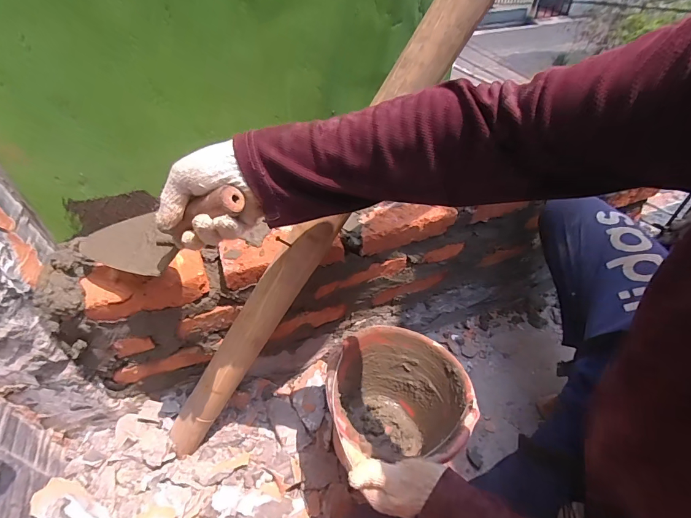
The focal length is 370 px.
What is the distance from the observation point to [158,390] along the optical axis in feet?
2.150

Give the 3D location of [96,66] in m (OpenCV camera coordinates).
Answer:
(-0.292, -0.226, 0.429)

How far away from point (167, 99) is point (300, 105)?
0.182 m

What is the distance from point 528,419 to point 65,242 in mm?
865

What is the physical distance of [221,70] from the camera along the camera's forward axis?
1.598ft

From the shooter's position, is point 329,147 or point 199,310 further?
point 199,310

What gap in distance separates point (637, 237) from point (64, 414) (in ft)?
3.083

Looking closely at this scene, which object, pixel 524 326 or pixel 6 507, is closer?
pixel 6 507

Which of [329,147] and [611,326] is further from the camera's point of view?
[611,326]

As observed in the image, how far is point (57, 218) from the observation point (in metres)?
0.528

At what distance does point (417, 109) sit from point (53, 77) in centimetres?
42.0

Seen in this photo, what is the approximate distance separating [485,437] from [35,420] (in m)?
0.755

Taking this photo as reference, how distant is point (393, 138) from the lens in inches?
13.03

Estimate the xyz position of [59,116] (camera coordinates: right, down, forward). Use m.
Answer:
(-0.351, -0.174, 0.448)

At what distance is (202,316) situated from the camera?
0.590m

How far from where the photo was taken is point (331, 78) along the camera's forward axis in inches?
21.10

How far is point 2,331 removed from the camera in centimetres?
45.6

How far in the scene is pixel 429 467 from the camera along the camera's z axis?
424 millimetres

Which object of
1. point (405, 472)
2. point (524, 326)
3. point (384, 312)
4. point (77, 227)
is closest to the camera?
point (405, 472)

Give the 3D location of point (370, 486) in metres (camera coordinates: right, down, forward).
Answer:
(0.029, 0.268, 0.431)

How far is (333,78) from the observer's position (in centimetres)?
53.7

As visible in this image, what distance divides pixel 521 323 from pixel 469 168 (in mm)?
691

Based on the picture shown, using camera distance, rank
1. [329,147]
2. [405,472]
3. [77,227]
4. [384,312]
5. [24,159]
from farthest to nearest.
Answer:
[384,312] > [77,227] > [24,159] > [405,472] > [329,147]
